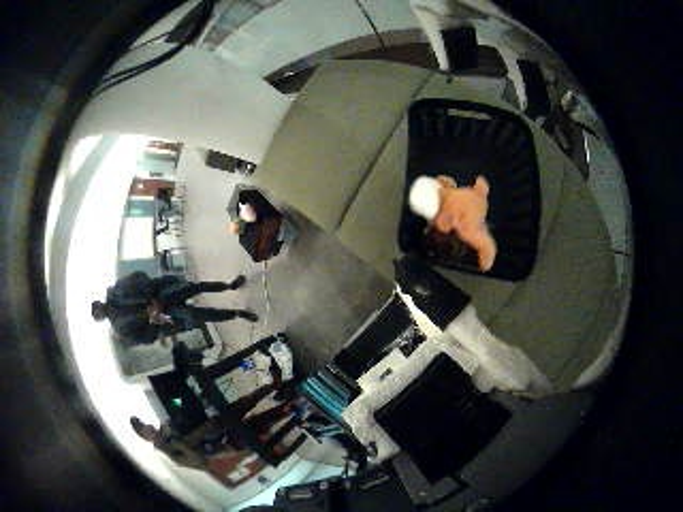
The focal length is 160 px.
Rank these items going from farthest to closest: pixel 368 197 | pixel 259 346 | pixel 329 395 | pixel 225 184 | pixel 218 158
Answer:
pixel 225 184 → pixel 218 158 → pixel 259 346 → pixel 368 197 → pixel 329 395

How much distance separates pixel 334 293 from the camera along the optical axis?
1124 mm

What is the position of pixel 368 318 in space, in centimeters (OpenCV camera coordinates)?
(18.7, 44.1, 101.2)

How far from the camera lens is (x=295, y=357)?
1400 millimetres

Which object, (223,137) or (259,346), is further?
(259,346)

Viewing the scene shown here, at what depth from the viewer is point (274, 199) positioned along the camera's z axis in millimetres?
1357

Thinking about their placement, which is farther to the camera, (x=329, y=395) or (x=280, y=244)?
(x=280, y=244)

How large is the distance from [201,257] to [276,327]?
7.967 ft

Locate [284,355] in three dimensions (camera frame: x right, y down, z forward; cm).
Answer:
(-42.7, 79.7, 107.5)

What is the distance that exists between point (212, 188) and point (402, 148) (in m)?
3.04

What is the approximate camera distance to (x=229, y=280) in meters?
1.92

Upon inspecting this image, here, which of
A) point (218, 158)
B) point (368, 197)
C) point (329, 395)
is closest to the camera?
point (329, 395)

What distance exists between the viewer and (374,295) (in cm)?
98.3

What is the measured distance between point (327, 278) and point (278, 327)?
2.775 feet

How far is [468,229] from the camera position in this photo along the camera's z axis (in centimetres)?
22.0

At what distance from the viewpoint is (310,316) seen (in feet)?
4.10

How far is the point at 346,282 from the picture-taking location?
107.0 cm

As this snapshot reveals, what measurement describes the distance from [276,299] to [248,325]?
81.2 cm

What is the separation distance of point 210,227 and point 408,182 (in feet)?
9.88

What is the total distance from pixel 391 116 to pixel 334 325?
1.26 m

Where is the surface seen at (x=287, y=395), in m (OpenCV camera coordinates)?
(-0.536, 1.450, 1.222)

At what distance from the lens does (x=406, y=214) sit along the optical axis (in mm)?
329

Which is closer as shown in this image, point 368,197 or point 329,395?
point 329,395
